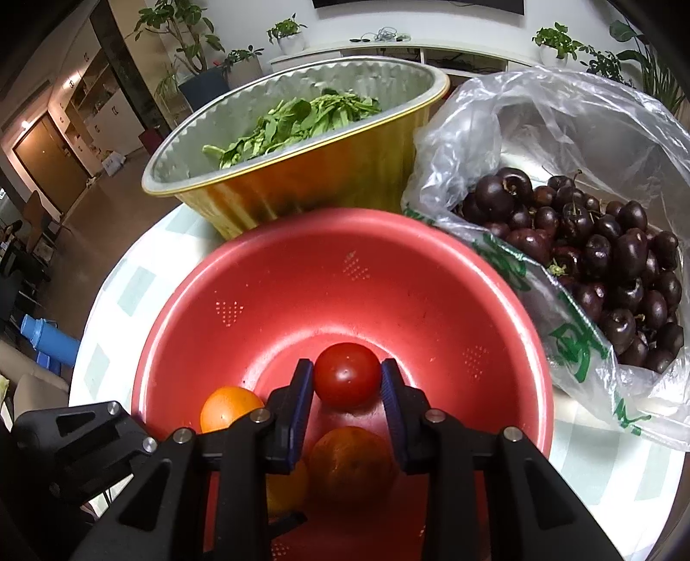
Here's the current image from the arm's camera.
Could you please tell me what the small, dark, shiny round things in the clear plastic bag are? Dark red cherries
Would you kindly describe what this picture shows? A black two-fingered gripper holds a red tomato above a red basin with orange-coloured fruit in it, on a table that also has a gold-coloured metal basin of leafy greens and a plastic bag of dark cherries, with potted plants in the room behind.
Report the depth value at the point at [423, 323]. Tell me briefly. 13 centimetres.
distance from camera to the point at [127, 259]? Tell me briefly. Estimated at 26 centimetres.
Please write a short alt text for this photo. A black gripper holds a red tomato over a red basin, with leafy greens and a bag of cherries nearby.
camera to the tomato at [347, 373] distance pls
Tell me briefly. Estimated at 12 centimetres.
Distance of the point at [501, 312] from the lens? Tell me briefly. It's 9 centimetres away.
